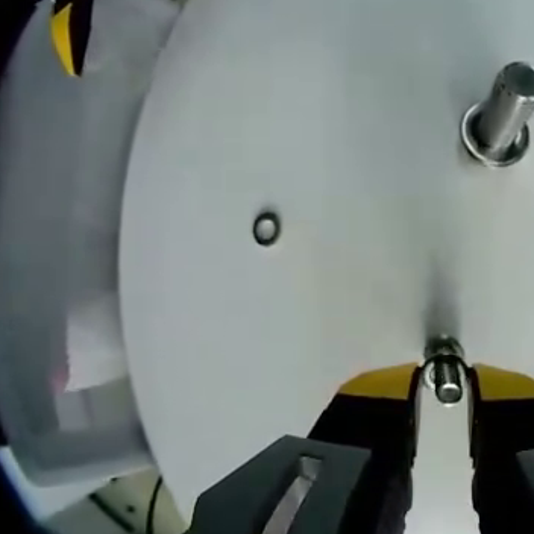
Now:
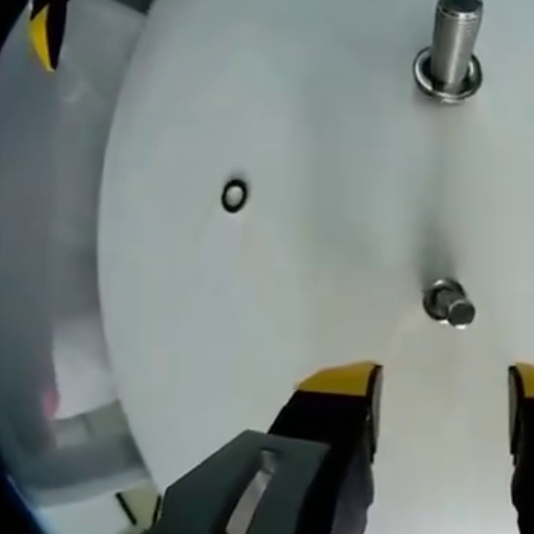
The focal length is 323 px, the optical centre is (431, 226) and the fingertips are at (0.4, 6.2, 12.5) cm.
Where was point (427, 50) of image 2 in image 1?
[475, 108]
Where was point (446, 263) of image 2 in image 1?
[459, 322]
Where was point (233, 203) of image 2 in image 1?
[265, 236]
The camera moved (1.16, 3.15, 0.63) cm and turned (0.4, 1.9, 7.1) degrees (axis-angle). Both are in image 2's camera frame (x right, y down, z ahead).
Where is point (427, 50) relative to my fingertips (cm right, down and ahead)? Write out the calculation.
In image 1: (475, 108)
Lens distortion: too large to triangulate
Depth by eye: about 15.6 cm
Right of the camera: about -0.3 cm
Down from the camera: about -9.5 cm
From the fingertips = (right, down, depth) - fingertips = (-0.3, -9.5, 15.6) - (0.4, 6.2, 12.5) = (-0.7, -15.7, 3.1) cm
Between the fingers? no
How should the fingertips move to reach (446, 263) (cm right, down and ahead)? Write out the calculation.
In image 1: (459, 322)
Lens distortion: small
Corrected for the turn = (459, 322) rotated by (-0.4, -1.9, -7.1) degrees = (460, 321)
Parallax in y = 321 - 263 = 58 px
Pixels from centre = 321 - 226 = 95 px
Depth = (focal length * move down - pixels from centre * move ahead) / parallax = (323 * 3.15 - 95 * 0.63) / 58 = (1017.45 - 59.85) / 58 = 957.6 / 58 = 16.5 cm
Right of the camera = (x - centre x) * depth / focal length = (446 - 431) * 16.5 / 323 = 0.8 cm
Down from the camera = (y - centre y) * depth / focal length = (263 - 226) * 16.5 / 323 = 1.9 cm
From the fingertips = (right, down, depth) - fingertips = (0.8, 1.9, 16.5) - (0.4, 6.2, 12.5) = (0.4, -4.3, 4.0) cm
Between the fingers? no
